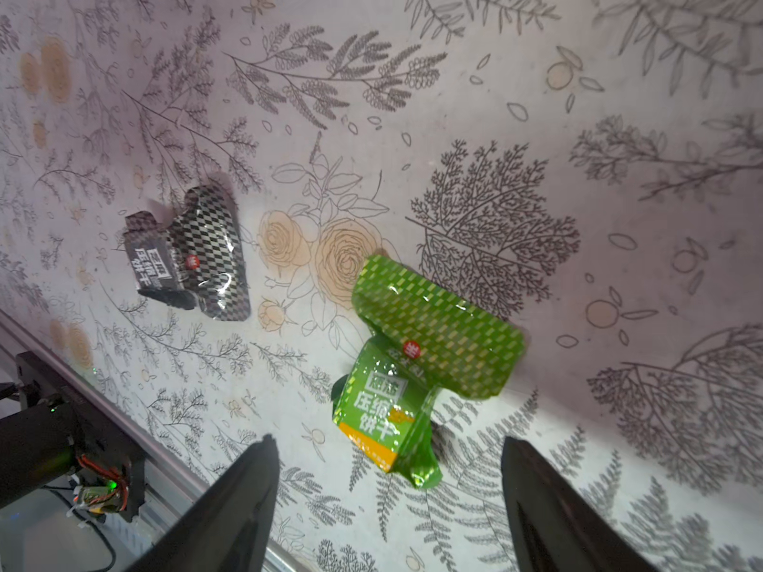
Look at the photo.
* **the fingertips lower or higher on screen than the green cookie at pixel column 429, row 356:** Lower
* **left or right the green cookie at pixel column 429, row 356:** Right
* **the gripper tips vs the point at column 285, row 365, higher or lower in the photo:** Lower
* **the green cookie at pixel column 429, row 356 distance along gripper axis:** 4 cm
